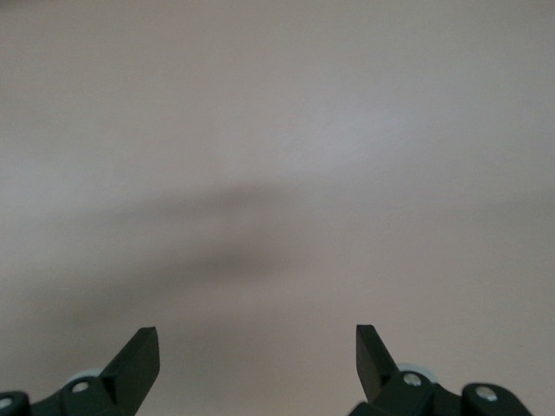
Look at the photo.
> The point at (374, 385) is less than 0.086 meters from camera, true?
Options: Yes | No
No
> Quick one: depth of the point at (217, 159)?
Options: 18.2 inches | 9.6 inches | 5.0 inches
18.2 inches
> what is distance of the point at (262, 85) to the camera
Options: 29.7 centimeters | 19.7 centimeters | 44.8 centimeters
44.8 centimeters
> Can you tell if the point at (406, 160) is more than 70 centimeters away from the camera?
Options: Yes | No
No
